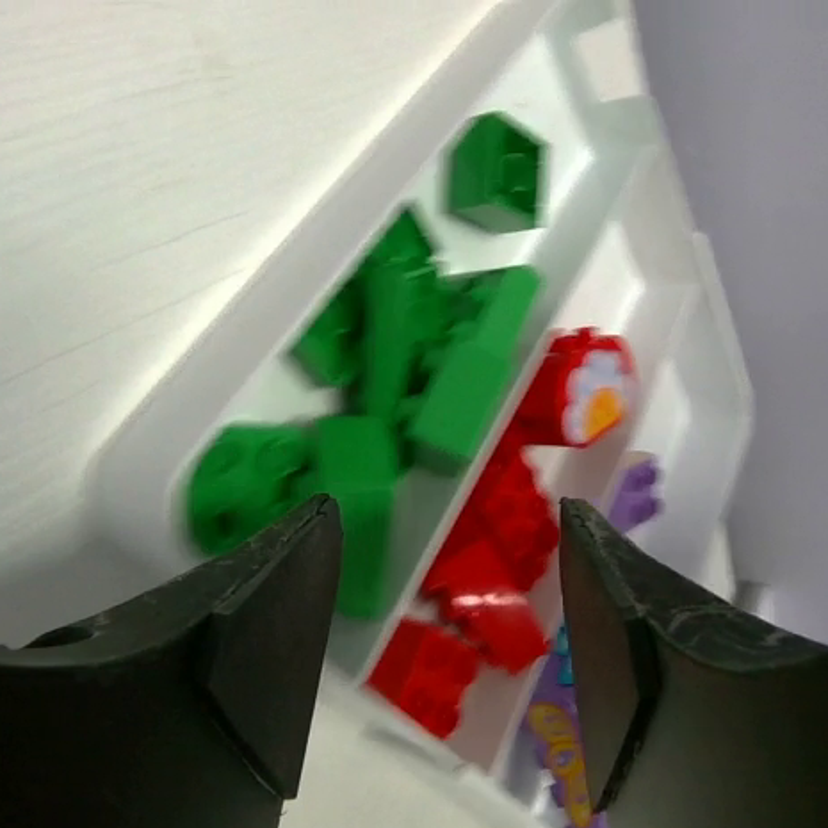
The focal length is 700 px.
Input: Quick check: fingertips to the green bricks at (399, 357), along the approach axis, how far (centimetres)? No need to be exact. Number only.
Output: 6
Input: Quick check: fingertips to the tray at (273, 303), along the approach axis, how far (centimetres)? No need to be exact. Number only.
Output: 5
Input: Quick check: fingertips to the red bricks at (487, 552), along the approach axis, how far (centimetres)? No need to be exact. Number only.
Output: 3
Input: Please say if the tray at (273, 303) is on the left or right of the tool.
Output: left
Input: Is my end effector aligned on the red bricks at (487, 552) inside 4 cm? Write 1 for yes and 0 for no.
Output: 0
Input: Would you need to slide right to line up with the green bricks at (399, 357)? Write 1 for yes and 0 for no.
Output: 0
